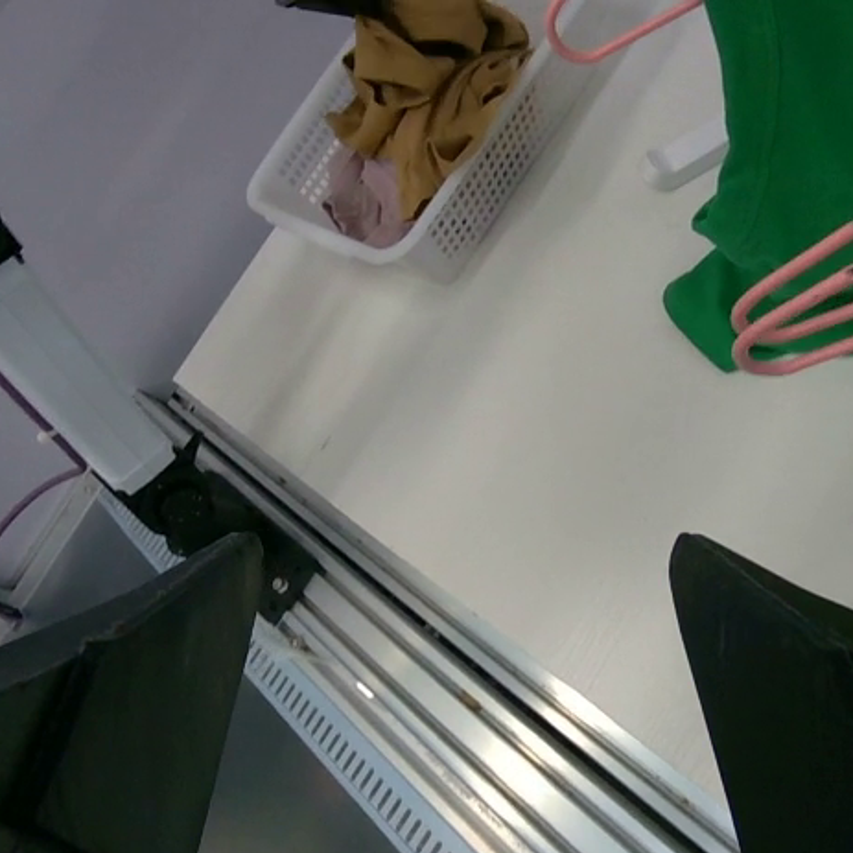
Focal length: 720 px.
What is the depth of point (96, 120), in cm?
73.6
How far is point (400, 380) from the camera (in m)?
0.683
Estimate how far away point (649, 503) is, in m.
0.522
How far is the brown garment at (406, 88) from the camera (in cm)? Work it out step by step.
True span ≈ 13.7 cm
Endpoints: (349, 57), (485, 131)
Apparent span = √((485 - 349)² + (131 - 57)²) = 155 px
Depth = focal length × true span / apparent span = 720 × 13.7 / 155 = 63.6 cm
